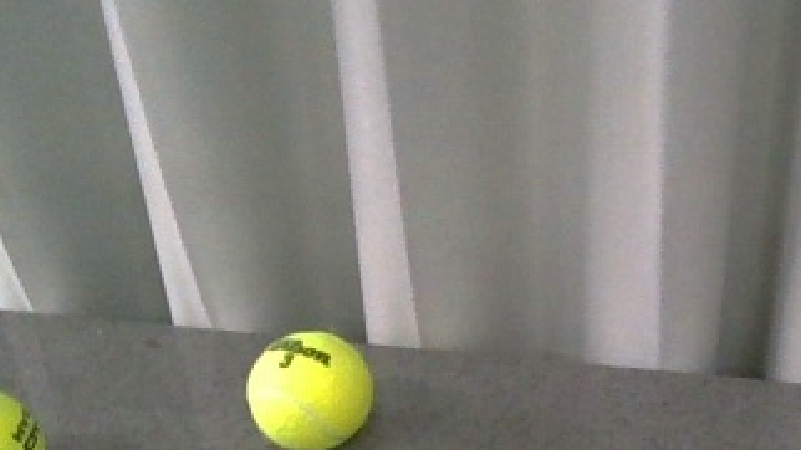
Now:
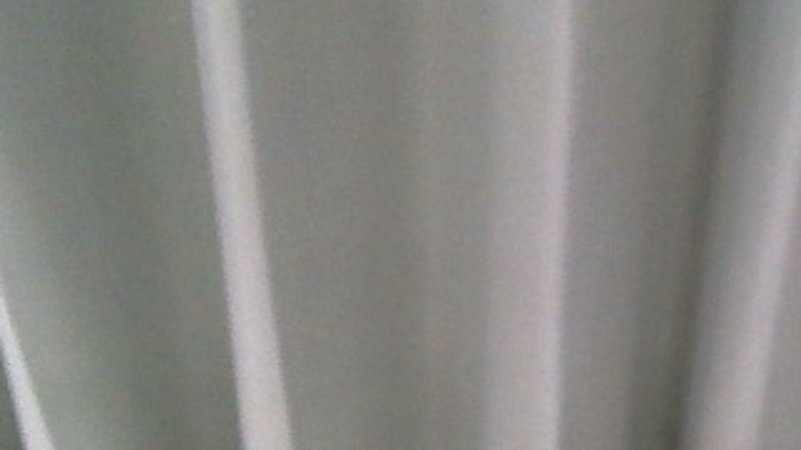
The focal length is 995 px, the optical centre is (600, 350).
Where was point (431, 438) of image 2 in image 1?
[535, 231]
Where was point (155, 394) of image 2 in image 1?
[273, 191]
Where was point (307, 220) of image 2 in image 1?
out of view
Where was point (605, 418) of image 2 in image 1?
[707, 197]
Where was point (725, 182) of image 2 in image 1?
out of view
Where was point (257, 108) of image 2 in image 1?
out of view
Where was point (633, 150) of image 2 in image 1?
out of view
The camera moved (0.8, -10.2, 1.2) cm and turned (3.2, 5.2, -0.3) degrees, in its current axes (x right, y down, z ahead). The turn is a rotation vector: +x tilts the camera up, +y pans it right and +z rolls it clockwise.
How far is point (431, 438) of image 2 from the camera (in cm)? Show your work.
Same point in image 1: (535, 231)
Lens distortion: small
Corrected for the turn = (535, 231) rotated by (-3.2, -5.2, 0.3) degrees = (445, 286)
Shift in y = 286 - 438 = -152 px
Pixels from centre = 286 - 350 = -64 px
Depth = (focal length * move down - pixels from centre * move ahead) / shift = (995 * (-10.2) - (-64) * 1.2) / (-152) = (-10149 - (-76.8)) / (-152) = -10072.2 / (-152) = 66.3 cm
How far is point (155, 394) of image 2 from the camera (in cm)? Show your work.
Same point in image 1: (273, 191)
Lens distortion: small
Corrected for the turn = (273, 191) rotated by (-3.2, -5.2, 0.3) degrees = (173, 241)
Shift in y = 241 - 394 = -153 px
Pixels from centre = 241 - 350 = -109 px
Depth = (focal length * move down - pixels from centre * move ahead) / shift = (995 * (-10.2) - (-109) * 1.2) / (-153) = (-10149 - (-130.8)) / (-153) = -10018.2 / (-153) = 65.5 cm
